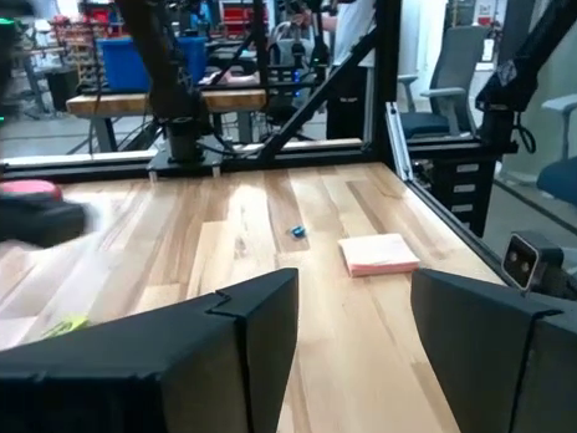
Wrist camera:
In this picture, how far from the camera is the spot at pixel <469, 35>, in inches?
94.8 in
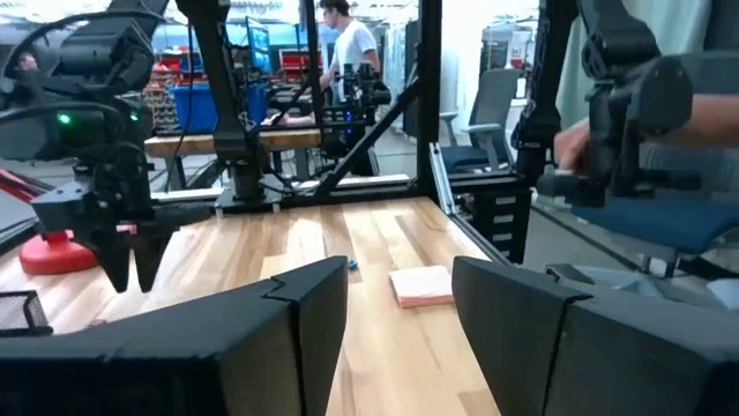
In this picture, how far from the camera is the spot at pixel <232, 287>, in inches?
18.8 in
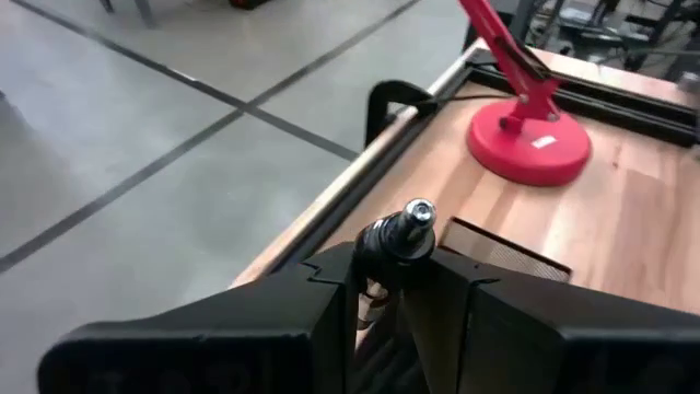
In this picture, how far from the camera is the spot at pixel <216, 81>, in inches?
90.5 in
